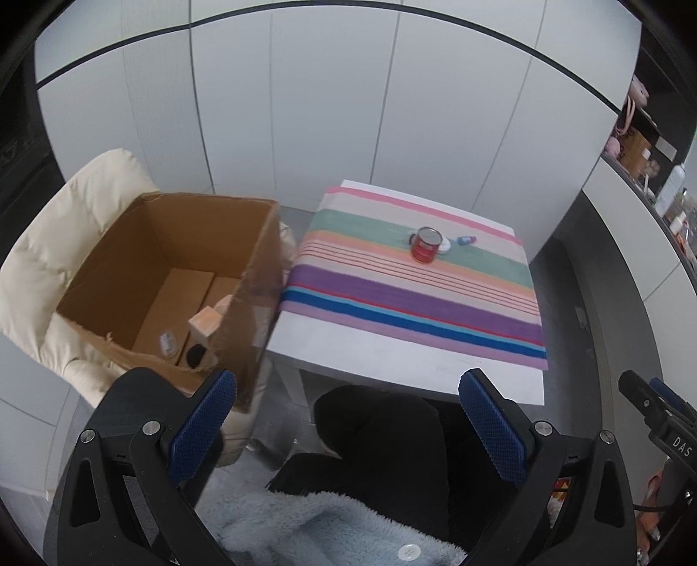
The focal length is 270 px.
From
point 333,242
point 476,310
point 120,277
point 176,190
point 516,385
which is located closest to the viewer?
point 120,277

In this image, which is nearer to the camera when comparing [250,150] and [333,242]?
[333,242]

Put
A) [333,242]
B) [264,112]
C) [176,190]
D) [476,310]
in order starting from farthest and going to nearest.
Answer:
1. [176,190]
2. [264,112]
3. [333,242]
4. [476,310]

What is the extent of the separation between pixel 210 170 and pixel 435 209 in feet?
3.978

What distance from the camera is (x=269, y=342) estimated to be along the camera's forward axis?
16.89 inches

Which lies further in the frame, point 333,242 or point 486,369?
point 333,242

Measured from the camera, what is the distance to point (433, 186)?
1.024 m

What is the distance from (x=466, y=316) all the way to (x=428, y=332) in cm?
9.9

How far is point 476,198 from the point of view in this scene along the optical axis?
3.267 ft

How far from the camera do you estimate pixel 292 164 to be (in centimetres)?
110.8

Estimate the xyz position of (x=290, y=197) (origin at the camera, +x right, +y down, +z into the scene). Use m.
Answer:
(-0.284, -0.491, 1.265)

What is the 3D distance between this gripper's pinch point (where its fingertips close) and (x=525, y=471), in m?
0.096

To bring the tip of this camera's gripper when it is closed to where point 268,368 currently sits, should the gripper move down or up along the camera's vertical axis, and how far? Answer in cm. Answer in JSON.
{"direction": "down", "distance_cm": 10.1}

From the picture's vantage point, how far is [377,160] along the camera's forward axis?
1.001 meters

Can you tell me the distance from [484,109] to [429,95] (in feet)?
0.665

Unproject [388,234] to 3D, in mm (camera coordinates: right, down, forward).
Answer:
(96, -140, 603)

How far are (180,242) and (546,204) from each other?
4.284 feet

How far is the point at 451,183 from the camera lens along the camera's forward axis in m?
0.983

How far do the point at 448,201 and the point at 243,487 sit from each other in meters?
1.318

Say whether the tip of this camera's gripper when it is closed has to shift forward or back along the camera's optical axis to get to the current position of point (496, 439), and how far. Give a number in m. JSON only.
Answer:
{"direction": "back", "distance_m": 0.058}

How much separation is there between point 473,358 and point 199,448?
47.3 cm

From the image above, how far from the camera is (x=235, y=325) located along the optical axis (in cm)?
28.2

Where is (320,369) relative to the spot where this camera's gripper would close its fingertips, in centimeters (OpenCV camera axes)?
(-4.3, 8.7, 29.6)

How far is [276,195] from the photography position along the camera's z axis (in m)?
1.279

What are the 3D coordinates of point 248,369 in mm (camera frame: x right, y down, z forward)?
(-141, 105, 353)

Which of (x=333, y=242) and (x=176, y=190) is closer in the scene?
(x=333, y=242)

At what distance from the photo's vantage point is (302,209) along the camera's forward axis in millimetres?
1313
